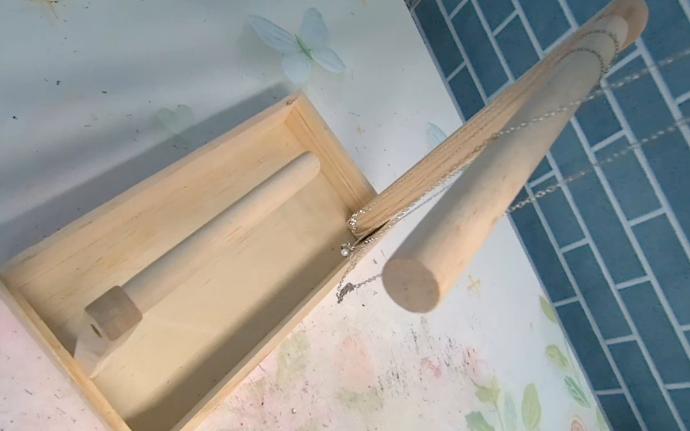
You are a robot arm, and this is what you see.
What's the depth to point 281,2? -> 510 mm
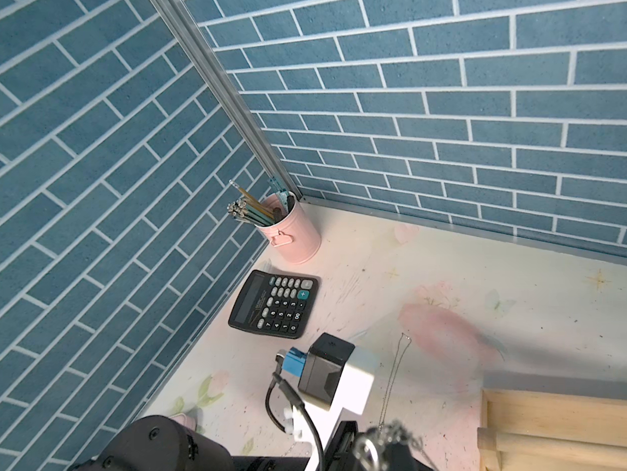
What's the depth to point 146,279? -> 716 mm
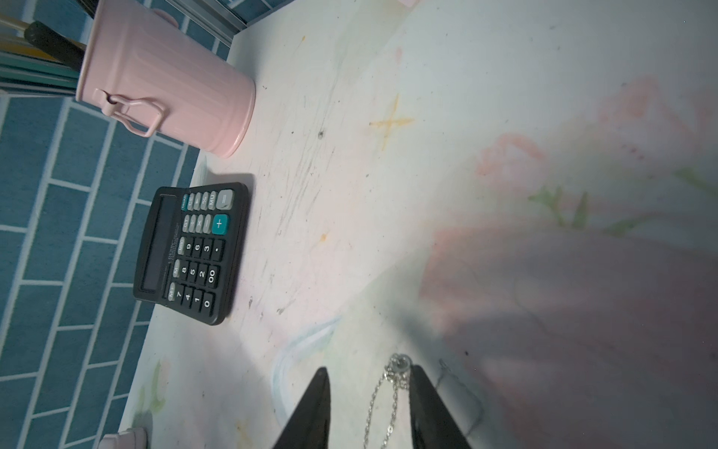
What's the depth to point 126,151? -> 353 mm
